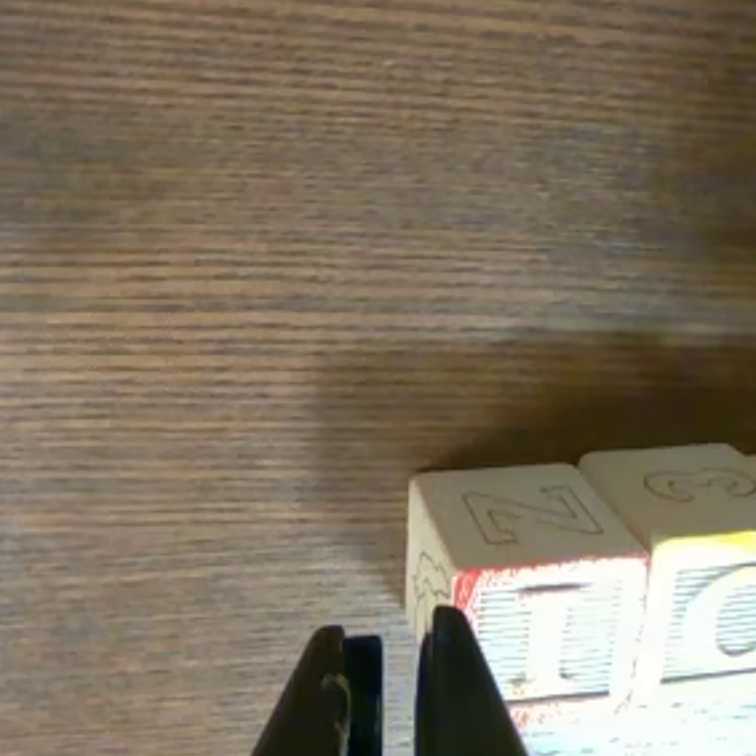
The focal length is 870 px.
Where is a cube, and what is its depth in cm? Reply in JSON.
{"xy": [735, 540], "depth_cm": 12.9}
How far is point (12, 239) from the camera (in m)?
0.128
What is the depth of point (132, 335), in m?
0.135
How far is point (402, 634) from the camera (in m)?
0.161
